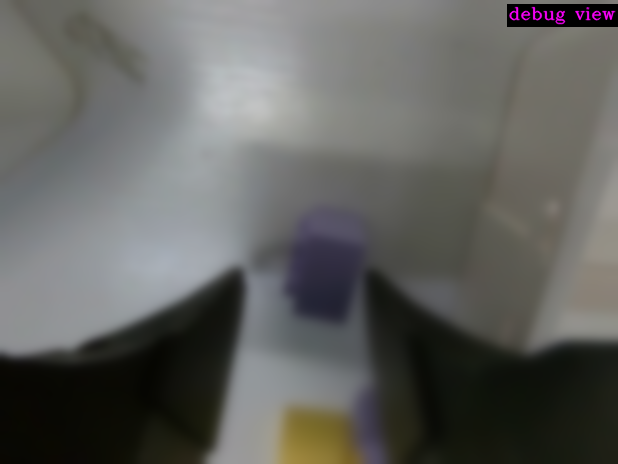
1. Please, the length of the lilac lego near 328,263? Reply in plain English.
At its longest, the lilac lego near 328,263 measures roughly 1.7 inches.
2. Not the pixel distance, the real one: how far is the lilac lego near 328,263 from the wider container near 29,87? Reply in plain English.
Straight-line distance, the lilac lego near 328,263 to the wider container near 29,87: 4.7 inches.
